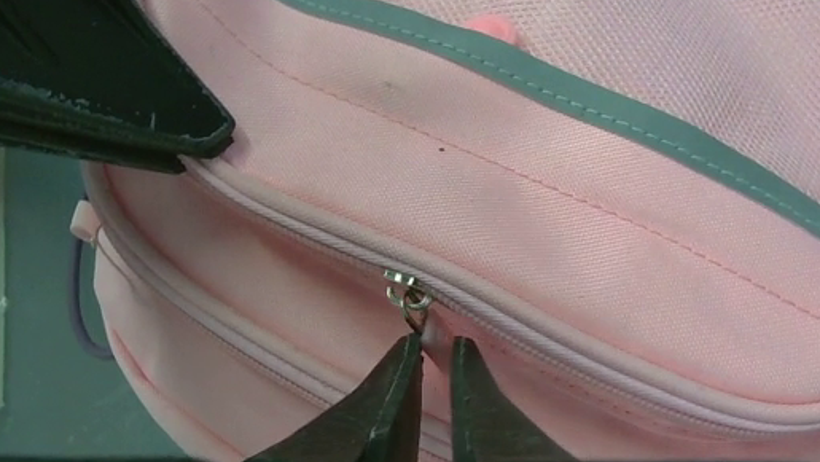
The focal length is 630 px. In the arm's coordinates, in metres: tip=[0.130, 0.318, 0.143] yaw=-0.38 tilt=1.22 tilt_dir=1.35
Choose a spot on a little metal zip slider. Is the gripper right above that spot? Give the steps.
Little metal zip slider: pixel (406, 293)
Spot straight below the gripper: (438, 353)
Error right in the picture ≈ -0.001 m
Error up in the picture ≈ 0.011 m
Picture right, in the arm's axes = (cos(yaw), sin(yaw)) = (cos(-0.38), sin(-0.38)) = (0.929, -0.371)
Picture up, in the arm's axes = (-sin(yaw), cos(yaw)) = (0.371, 0.929)
Move = error right * picture right + error up * picture up = -0.001 * (0.929, -0.371) + 0.011 * (0.371, 0.929) = (0.003, 0.011) m
New position = tip + move = (0.130, 0.318) + (0.003, 0.011) = (0.133, 0.329) m
Length of the move = sqrt(0.003^2 + 0.011^2) = 0.011 m
Lined up (within 0.02 m)? 0.011 < 0.02, so yes
